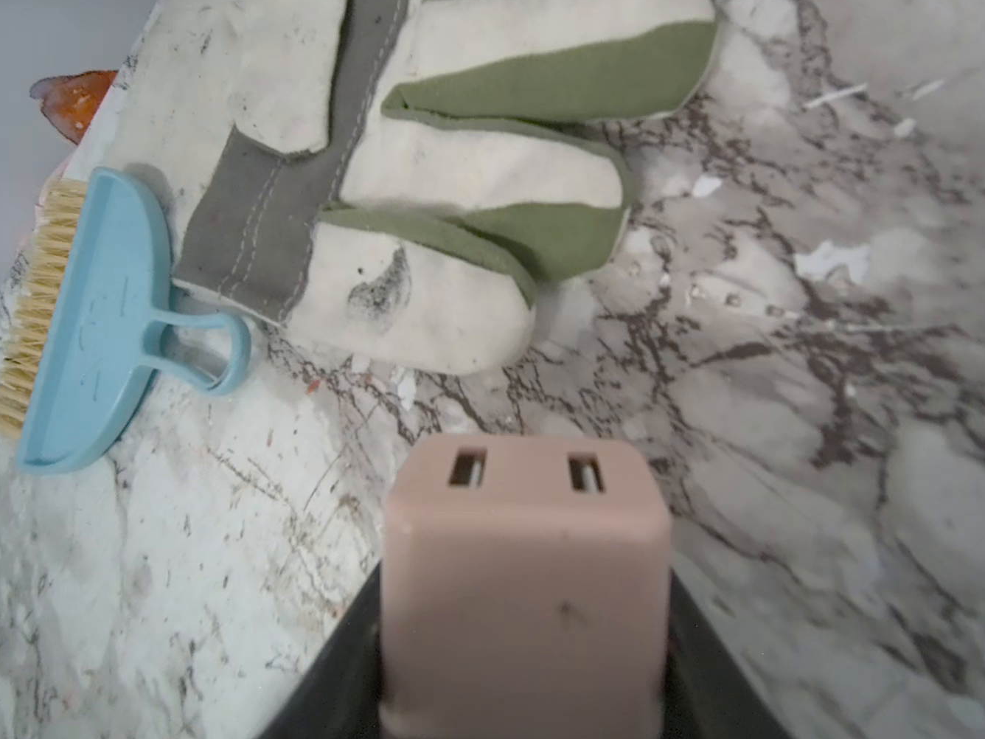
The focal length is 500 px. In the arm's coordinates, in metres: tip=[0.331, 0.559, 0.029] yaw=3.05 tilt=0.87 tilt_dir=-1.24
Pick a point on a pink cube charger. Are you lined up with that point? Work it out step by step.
Pink cube charger: pixel (524, 526)
Spot straight below the gripper: (510, 588)
Gap right in the image ≈ 0.018 m
Gap up in the image ≈ 0.014 m
Image right, in the arm's axes = (cos(yaw), sin(yaw)) = (cos(3.05), sin(3.05)) = (-0.996, 0.091)
Image up, in the arm's axes = (-sin(yaw), cos(yaw)) = (-0.091, -0.996)
Move = gap right * image right + gap up * image up = 0.018 * (-0.996, 0.091) + 0.014 * (-0.091, -0.996) = (-0.019, -0.012) m
New position = tip + move = (0.331, 0.559) + (-0.019, -0.012) = (0.312, 0.547) m
Length of the move = sqrt((-0.019)^2 + (-0.012)^2) = 0.022 m
Lined up (within 0.02 m)? 0.022 >= 0.02, so no
